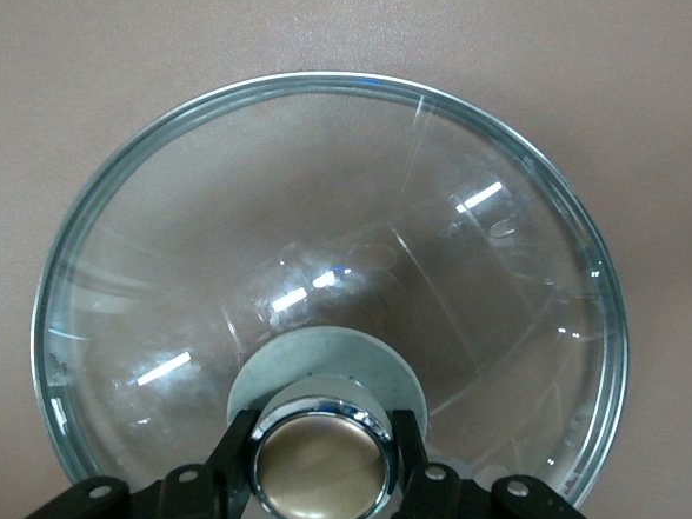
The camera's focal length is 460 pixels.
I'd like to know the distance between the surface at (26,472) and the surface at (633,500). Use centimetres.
Roughly 28.6 cm.
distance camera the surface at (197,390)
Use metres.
Roughly 0.185 m.
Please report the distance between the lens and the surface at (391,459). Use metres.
Roughly 0.129 m.
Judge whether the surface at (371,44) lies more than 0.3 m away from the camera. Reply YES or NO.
NO.
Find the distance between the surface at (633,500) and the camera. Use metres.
Roughly 0.216 m.
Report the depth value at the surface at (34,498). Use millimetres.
Roughly 212 mm.
